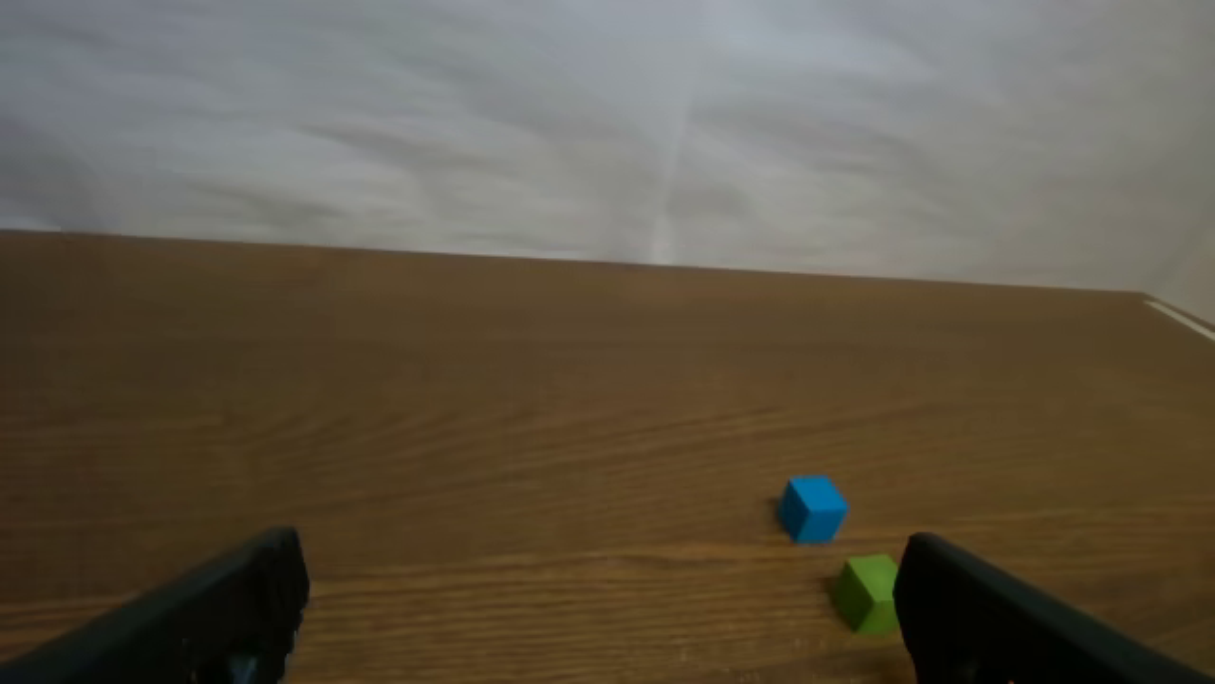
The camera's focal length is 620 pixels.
[INFO] the blue cube located at 811,510 width, estimated (cm): 4
